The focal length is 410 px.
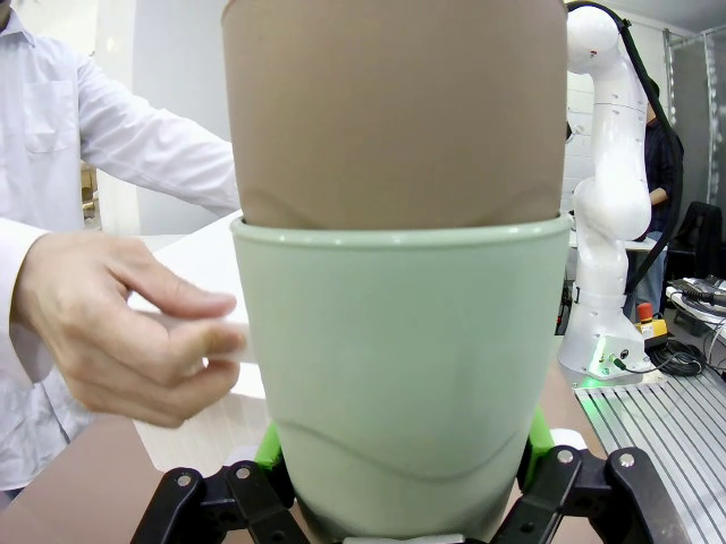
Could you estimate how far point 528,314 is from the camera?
2.77 inches

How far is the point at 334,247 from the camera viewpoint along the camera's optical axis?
0.06m

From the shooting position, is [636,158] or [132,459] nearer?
[132,459]

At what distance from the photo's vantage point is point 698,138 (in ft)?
9.21

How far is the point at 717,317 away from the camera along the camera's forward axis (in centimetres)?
74.6

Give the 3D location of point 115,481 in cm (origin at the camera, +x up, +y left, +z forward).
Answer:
(-20.5, 25.3, 33.0)

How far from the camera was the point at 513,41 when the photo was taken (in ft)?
0.18

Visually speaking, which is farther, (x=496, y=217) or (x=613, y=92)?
(x=613, y=92)

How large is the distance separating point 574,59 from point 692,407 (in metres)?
0.70

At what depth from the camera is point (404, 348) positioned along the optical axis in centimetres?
6.7

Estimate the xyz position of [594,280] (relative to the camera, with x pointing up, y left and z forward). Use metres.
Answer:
(-0.002, -0.457, 0.728)

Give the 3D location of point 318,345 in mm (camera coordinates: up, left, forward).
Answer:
(-11, 8, 71)

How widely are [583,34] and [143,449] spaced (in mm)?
882

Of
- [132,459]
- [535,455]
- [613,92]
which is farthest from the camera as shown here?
[613,92]

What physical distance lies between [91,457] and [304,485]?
0.42 metres

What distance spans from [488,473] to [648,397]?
81.0 cm

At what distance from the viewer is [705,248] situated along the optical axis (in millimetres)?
2050

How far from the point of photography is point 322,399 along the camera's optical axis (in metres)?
0.07

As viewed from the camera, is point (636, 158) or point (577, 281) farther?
point (577, 281)

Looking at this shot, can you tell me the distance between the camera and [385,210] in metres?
0.06

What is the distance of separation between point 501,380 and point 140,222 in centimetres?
202.3

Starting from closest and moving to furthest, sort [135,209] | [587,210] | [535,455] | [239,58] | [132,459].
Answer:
[239,58] → [535,455] → [132,459] → [587,210] → [135,209]

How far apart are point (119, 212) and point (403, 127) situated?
6.845 ft
